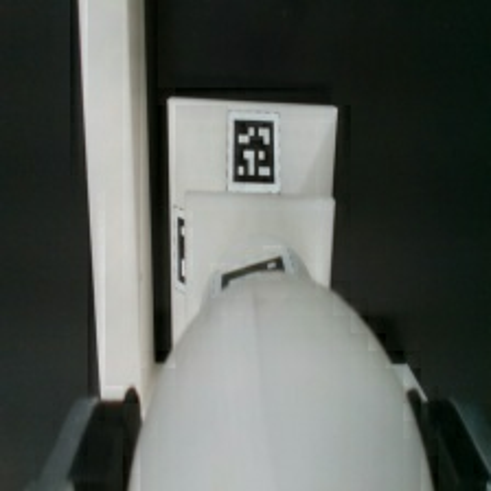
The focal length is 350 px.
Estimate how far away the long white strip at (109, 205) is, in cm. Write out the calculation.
Actual size ≈ 2.8 cm
Edge pixels: (89, 207), (148, 204)
Apparent size = √((148 - 89)² + (207 - 204)²) = 59 px
Depth = focal length × actual size / apparent size = 350 × 2.8 / 59 = 16.6 cm
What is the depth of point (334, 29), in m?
0.181
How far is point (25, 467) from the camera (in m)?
0.213
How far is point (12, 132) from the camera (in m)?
0.183
